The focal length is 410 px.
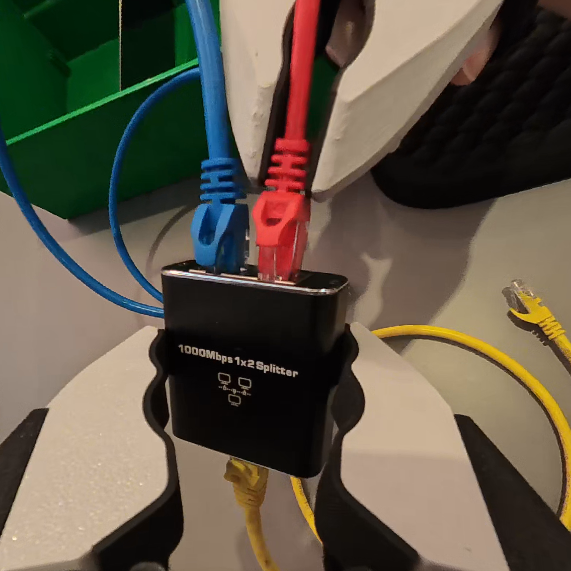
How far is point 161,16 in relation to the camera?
0.395 metres

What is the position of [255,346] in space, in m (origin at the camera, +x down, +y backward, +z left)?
(0.019, -0.108, 0.009)

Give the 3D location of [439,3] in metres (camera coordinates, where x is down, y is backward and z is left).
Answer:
(-0.057, -0.103, -0.032)

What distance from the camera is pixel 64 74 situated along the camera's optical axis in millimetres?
451

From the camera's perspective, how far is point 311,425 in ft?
0.357

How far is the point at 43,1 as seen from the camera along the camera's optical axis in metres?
0.412

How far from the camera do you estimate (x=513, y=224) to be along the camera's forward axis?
27.3 centimetres

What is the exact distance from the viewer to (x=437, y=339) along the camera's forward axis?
0.850 feet

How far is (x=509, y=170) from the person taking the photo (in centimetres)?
26.9

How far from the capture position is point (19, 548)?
53mm

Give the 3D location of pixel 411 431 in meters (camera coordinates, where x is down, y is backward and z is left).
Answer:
(0.032, -0.084, -0.026)

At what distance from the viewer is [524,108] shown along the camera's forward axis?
279 millimetres
